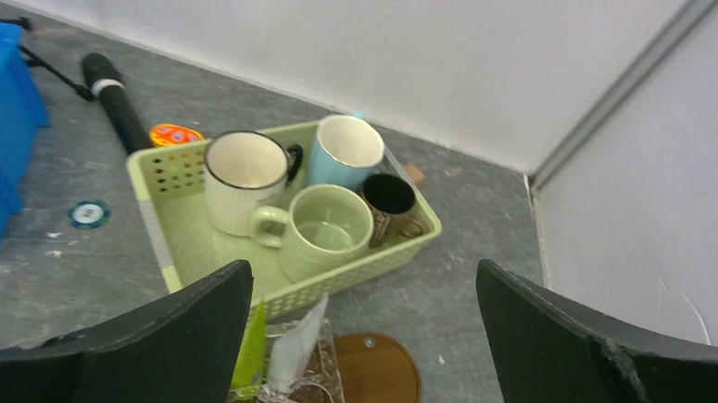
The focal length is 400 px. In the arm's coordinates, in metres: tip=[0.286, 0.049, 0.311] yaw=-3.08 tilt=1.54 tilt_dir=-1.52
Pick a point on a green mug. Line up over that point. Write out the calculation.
Green mug: pixel (330, 208)
Going straight down, the gripper lands at: (298, 396)
Error right in the image: about 0.019 m
Error up in the image: about 0.217 m
Image right, in the arm's axes = (cos(yaw), sin(yaw)) = (cos(-3.08), sin(-3.08)) = (-0.998, -0.062)
Image up, in the arm's axes = (-sin(yaw), cos(yaw)) = (0.062, -0.998)
Move = error right * image right + error up * image up = 0.019 * (-0.998, -0.062) + 0.217 * (0.062, -0.998) = (-0.006, -0.218) m
New position = tip + move = (0.286, 0.049) + (-0.006, -0.218) = (0.280, -0.169) m
Distance to move = sqrt((-0.006)^2 + (-0.218)^2) = 0.218 m
Lined up to begin with (within 0.02 m)? 0.218 >= 0.02, so no
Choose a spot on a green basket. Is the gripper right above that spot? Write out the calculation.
Green basket: pixel (195, 248)
Going straight down, the gripper lands at: (298, 396)
Error right in the image: about -0.124 m
Error up in the image: about 0.175 m
Image right, in the arm's axes = (cos(yaw), sin(yaw)) = (cos(-3.08), sin(-3.08)) = (-0.998, -0.062)
Image up, in the arm's axes = (-sin(yaw), cos(yaw)) = (0.062, -0.998)
Move = error right * image right + error up * image up = -0.124 * (-0.998, -0.062) + 0.175 * (0.062, -0.998) = (0.135, -0.167) m
New position = tip + move = (0.286, 0.049) + (0.135, -0.167) = (0.421, -0.118) m
Distance to move = sqrt(0.135^2 + (-0.167)^2) = 0.215 m
Lined up (within 0.02 m)? 0.215 >= 0.02, so no
